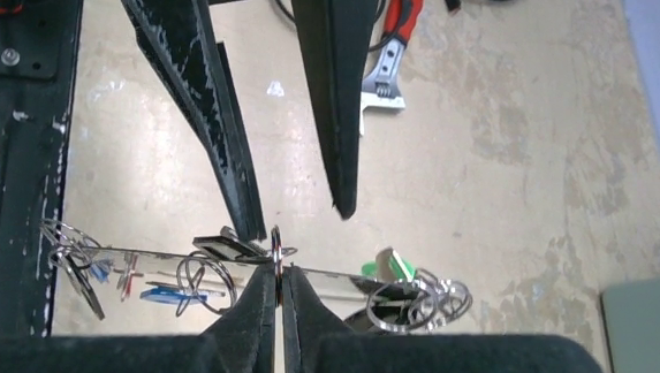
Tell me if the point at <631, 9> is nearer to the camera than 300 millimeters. No.
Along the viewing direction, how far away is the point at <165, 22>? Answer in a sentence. The depth of the point at <165, 22> is 105 millimeters.
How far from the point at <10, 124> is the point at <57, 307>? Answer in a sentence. Going straight from the point at <57, 307> to the point at <10, 124> covers 148 millimeters.
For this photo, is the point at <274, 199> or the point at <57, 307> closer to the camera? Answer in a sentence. Depth-wise, of the point at <274, 199> and the point at <57, 307>, the nearer is the point at <57, 307>.
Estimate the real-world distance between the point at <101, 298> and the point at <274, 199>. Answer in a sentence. Between the point at <101, 298> and the point at <274, 199>, the distance is 165 millimeters.
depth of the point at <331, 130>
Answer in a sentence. The camera depth at the point at <331, 130> is 130 millimeters.
